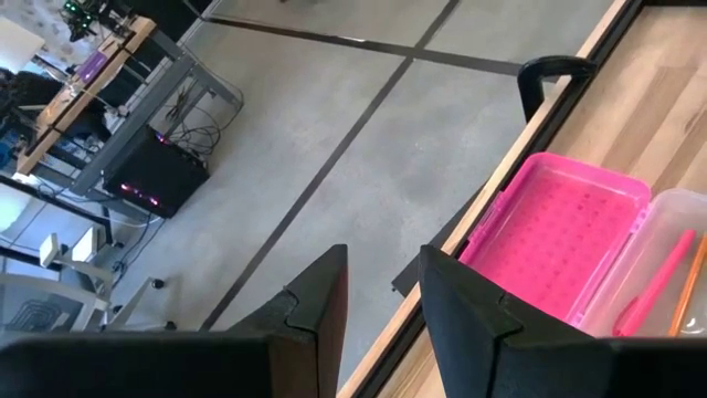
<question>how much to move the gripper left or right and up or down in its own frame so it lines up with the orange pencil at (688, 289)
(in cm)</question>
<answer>right 30.3 centimetres and down 13.6 centimetres</answer>
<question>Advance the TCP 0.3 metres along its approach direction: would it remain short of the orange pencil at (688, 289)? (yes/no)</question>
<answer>no</answer>
